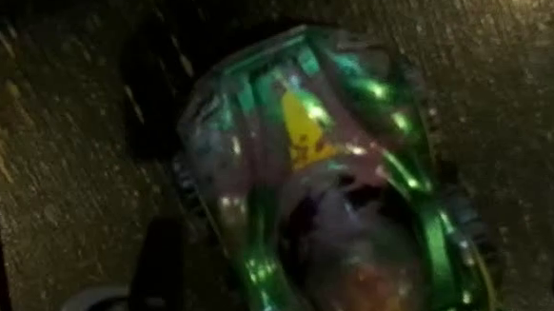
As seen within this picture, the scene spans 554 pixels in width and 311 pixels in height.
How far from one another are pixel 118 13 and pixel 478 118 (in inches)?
3.74

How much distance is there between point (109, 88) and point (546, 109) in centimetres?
11.3

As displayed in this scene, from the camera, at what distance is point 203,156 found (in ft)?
0.481

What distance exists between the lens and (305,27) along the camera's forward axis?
0.525 ft

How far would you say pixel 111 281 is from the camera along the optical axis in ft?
0.603

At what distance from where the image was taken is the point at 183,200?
0.162 meters

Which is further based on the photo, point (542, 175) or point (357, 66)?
point (542, 175)

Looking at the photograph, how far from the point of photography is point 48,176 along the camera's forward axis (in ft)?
0.563

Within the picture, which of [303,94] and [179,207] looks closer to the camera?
[303,94]

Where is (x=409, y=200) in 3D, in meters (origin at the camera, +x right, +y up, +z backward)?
(0.027, -0.009, -0.145)

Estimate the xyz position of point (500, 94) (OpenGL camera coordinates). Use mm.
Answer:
(57, 16, -183)

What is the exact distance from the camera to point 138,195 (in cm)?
17.7

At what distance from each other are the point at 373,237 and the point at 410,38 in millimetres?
60

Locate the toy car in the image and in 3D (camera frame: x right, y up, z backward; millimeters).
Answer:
(343, 221), at (13, -13, -138)

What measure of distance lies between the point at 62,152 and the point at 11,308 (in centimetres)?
4.6

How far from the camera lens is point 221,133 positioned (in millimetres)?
147

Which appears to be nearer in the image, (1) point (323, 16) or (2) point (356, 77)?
(2) point (356, 77)

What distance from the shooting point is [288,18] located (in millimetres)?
168
